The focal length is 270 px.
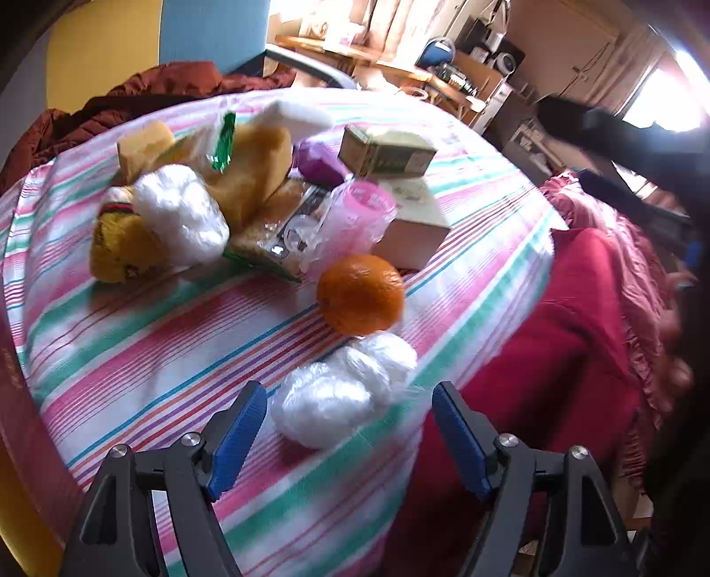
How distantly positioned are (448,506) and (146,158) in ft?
1.101

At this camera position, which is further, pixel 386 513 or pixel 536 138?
pixel 536 138

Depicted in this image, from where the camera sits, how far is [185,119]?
25.4 centimetres

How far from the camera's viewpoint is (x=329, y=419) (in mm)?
107

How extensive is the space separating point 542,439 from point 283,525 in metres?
0.141

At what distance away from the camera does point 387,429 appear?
0.142 meters

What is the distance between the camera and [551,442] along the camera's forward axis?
9.7cm

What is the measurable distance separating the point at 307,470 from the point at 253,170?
0.603 ft

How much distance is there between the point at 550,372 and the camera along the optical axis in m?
0.115

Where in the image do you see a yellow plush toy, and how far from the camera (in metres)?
(248,177), 0.160 metres

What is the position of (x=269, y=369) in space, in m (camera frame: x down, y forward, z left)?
(0.045, 0.141, 0.048)

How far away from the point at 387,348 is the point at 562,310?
4.43 inches

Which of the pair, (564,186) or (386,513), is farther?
(564,186)

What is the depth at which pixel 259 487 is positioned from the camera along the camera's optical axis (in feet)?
0.339

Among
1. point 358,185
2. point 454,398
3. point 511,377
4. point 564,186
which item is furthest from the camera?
point 564,186

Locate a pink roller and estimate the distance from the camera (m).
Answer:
(359, 217), 0.146 m

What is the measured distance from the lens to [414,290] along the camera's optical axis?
20.7 cm

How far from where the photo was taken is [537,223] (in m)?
0.397

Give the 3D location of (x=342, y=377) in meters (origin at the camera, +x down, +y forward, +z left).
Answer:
(0.040, 0.120, 0.006)
